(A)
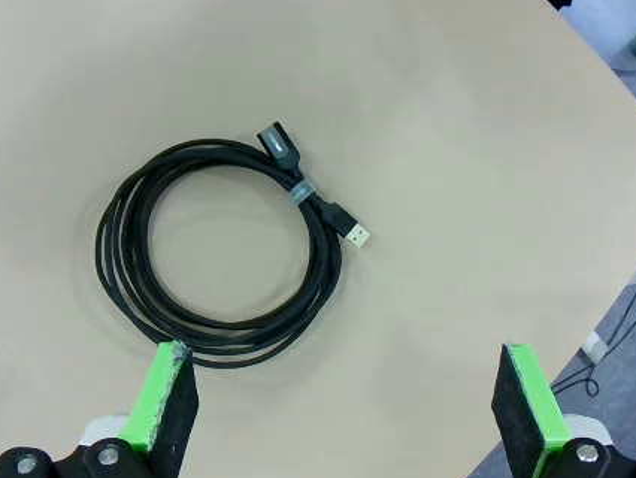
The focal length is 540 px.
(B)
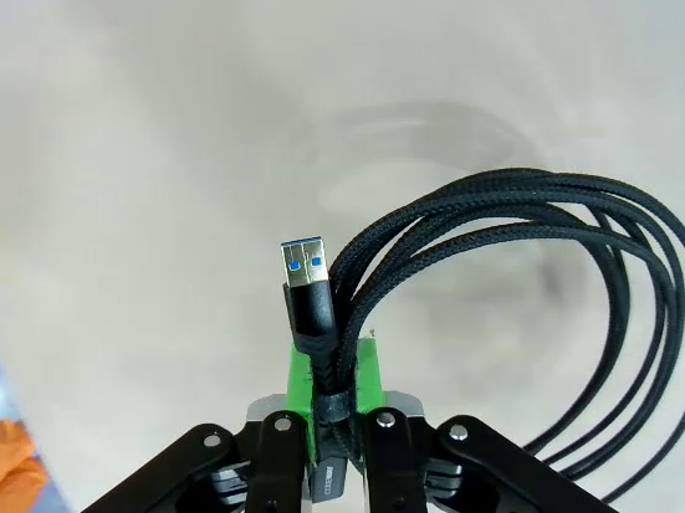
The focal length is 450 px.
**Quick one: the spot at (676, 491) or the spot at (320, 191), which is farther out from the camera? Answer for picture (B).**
spot at (676, 491)

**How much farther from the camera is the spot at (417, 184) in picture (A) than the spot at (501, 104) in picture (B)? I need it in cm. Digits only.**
22

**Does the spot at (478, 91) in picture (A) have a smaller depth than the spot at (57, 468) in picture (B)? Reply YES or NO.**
NO

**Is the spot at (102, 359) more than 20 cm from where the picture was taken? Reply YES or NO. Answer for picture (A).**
YES

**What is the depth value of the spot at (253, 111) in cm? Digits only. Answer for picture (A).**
39

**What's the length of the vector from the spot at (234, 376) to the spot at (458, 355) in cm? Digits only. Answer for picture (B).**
12

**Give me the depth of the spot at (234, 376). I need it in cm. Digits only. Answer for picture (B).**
23

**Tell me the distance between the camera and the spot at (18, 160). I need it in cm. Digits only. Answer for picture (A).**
36

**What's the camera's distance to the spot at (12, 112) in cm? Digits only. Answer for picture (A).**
37

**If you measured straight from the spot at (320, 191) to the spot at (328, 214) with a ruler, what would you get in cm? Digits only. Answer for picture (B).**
1

